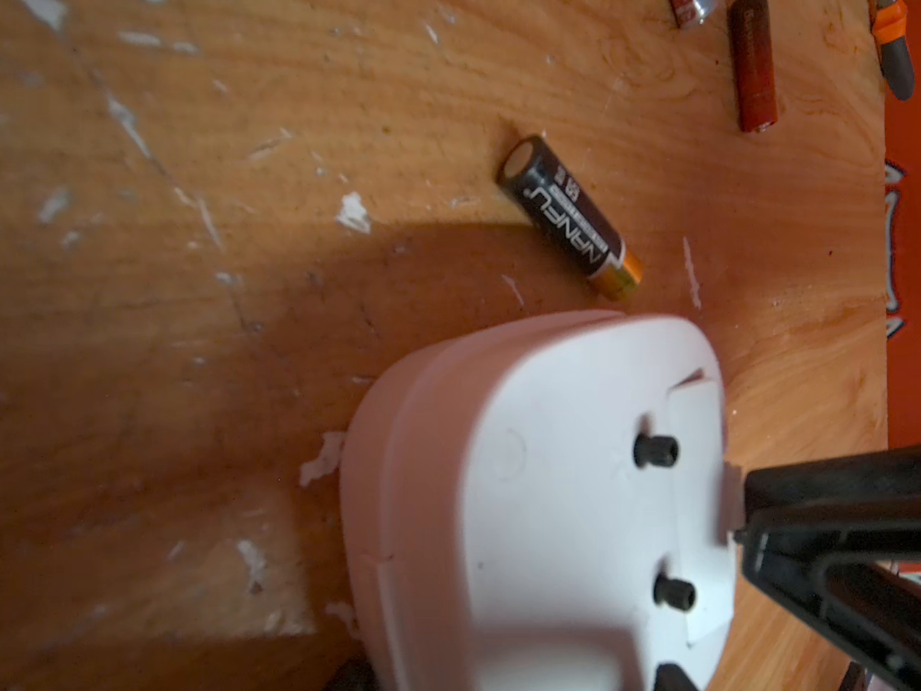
Would a coin placed midway between the red battery @ (752, 46) and the black-and-gold AA battery @ (537, 180) be on the right of the black-and-gold AA battery @ (537, 180) in the photo?
[1] no
[2] yes

[2]

Which direction, left or right from the camera's perspective, does the black-and-gold AA battery @ (537, 180) travel if someone pushes it directly away from the red battery @ (752, 46)?
[1] right
[2] left

[2]

